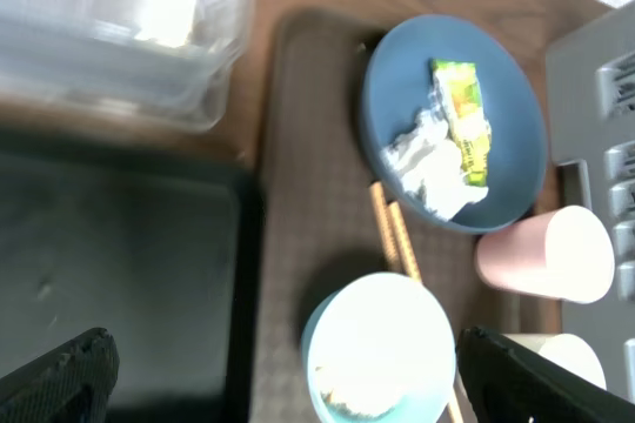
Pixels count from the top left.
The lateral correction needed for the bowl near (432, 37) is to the right.
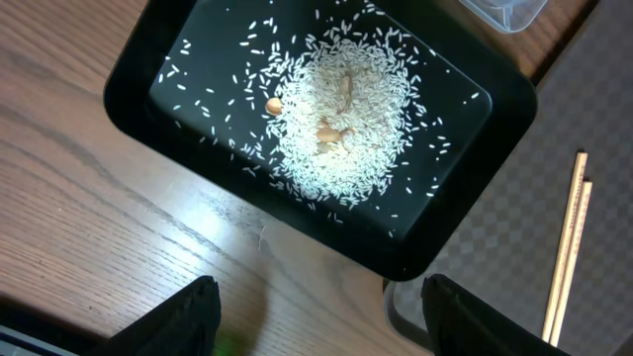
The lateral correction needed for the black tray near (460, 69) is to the right.
